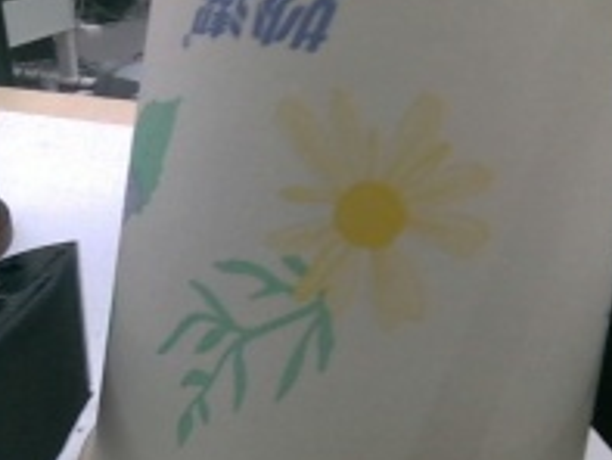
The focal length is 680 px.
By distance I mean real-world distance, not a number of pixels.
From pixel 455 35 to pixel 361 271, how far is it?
0.024 m

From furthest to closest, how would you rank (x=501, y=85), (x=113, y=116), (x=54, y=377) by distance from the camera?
(x=113, y=116)
(x=54, y=377)
(x=501, y=85)

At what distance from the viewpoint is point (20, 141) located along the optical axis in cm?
48.9

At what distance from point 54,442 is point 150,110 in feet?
0.152

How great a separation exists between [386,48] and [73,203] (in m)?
0.370

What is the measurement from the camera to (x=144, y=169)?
0.261 ft

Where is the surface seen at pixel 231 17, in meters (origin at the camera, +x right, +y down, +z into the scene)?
(-0.008, -0.022, 0.070)

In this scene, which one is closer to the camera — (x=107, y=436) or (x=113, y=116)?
(x=107, y=436)

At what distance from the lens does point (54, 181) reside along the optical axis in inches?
16.95

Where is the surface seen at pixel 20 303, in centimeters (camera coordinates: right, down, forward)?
(-3.5, 0.9, 8.1)

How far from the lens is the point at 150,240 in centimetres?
7.8

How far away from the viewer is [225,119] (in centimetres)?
7.1

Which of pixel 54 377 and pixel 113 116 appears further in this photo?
pixel 113 116

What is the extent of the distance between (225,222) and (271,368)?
16 mm

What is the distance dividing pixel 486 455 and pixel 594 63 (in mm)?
42

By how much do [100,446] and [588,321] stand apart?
0.063m

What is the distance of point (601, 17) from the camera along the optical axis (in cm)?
7.0

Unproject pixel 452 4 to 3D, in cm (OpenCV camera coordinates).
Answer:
(1.4, -2.1, 6.6)

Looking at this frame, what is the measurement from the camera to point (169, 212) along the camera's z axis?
76mm

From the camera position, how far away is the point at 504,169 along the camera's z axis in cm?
6.9

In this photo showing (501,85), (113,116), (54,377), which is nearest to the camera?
(501,85)

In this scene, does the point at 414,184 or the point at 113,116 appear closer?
the point at 414,184

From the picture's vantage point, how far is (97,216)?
15.46 inches
